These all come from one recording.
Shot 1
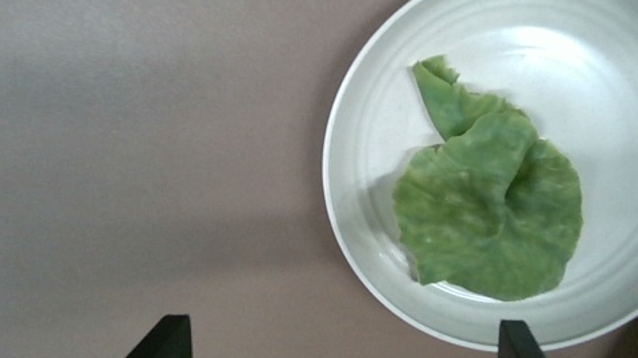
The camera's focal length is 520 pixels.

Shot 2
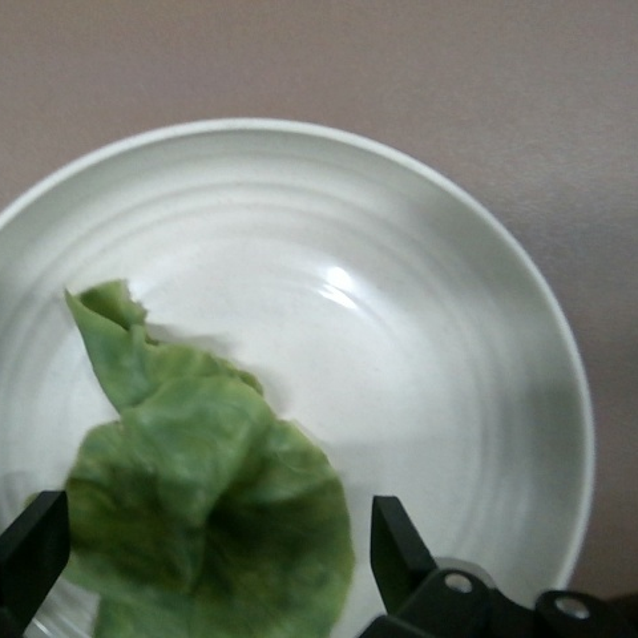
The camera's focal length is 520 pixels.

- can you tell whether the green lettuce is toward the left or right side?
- left
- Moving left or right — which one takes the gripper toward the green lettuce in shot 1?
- right
